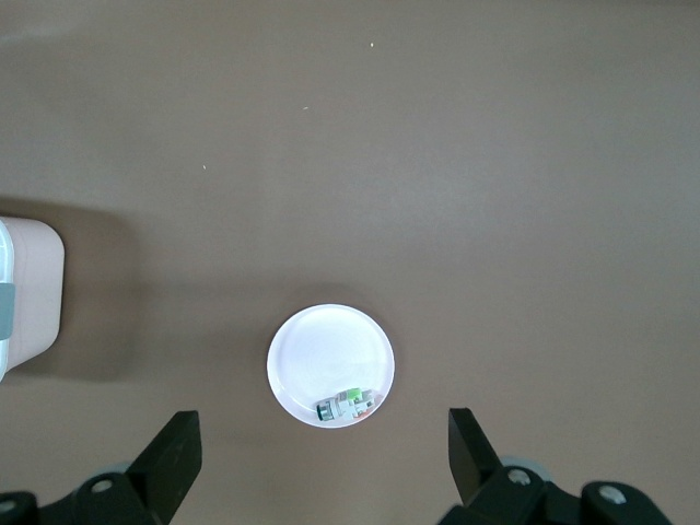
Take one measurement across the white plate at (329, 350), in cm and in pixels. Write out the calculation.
Actual span ≈ 18.6 cm
Edges: (267, 365), (394, 365)
Span in pixels = 394 - 267 = 127 px
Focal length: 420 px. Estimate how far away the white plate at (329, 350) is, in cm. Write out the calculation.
Distance = focal length · actual span / span in pixels = 420 · 18.6 / 127 = 61.5 cm
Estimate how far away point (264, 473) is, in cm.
64.1
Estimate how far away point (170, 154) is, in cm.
60.4
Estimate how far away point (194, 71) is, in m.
0.595
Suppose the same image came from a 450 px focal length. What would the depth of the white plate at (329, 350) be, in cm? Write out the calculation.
Distance = focal length · actual span / span in pixels = 450 · 18.6 / 127 = 65.9 cm
